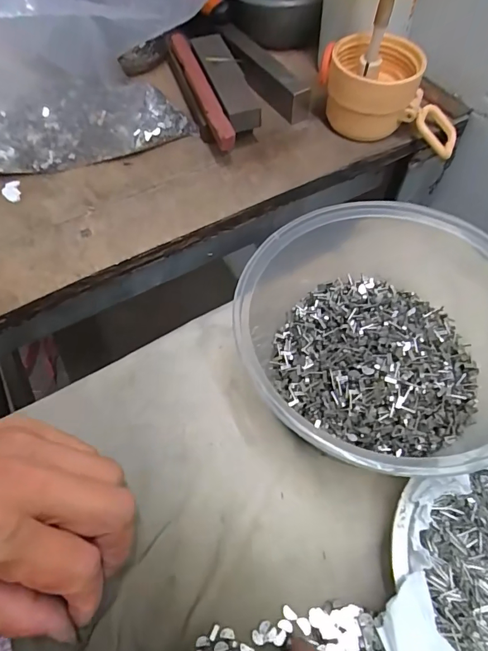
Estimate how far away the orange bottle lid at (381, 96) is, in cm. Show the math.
Endpoints: (327, 121), (451, 122)
Real size ≈ 9.0 cm
Size in the image = √((451 - 327)² + (122 - 121)²) = 124 px
Focal length ≈ 430 px
Distance from the camera = focal length × real size / size in the image = 430 × 9.0 / 124 = 31.2 cm
